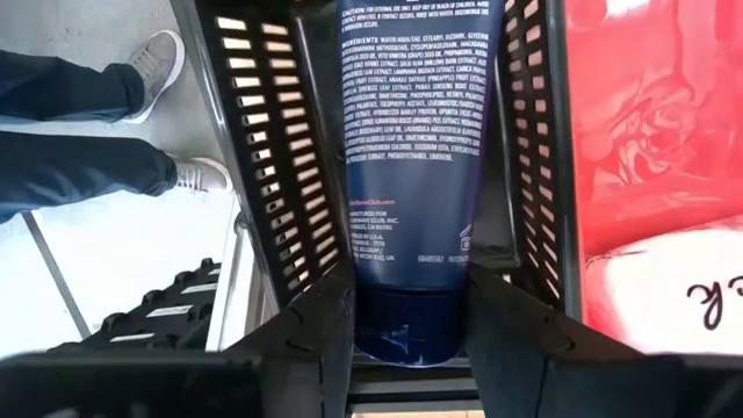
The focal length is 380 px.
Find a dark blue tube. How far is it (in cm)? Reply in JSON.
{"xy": [412, 151], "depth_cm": 8.8}
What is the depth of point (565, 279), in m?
0.115
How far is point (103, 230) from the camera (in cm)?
135.9
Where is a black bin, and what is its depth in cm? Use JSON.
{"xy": [273, 173], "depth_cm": 15.2}
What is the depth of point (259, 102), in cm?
14.7
